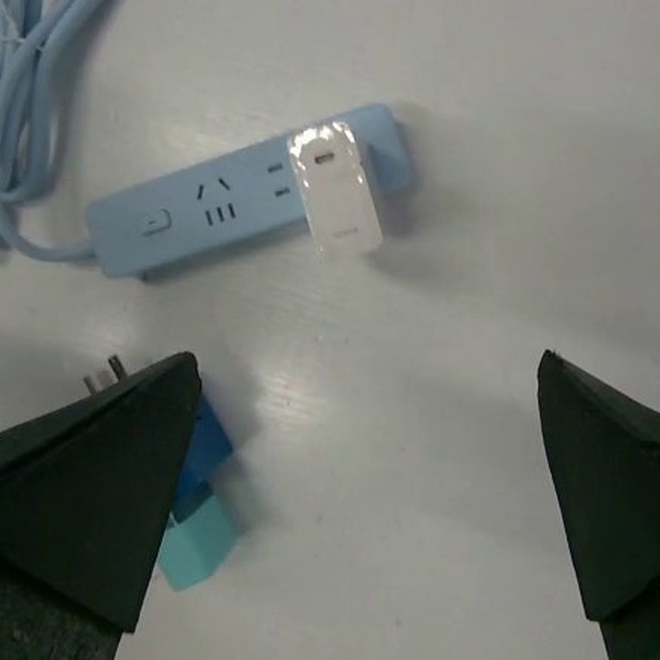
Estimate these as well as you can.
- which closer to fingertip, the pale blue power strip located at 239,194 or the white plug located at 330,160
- the white plug
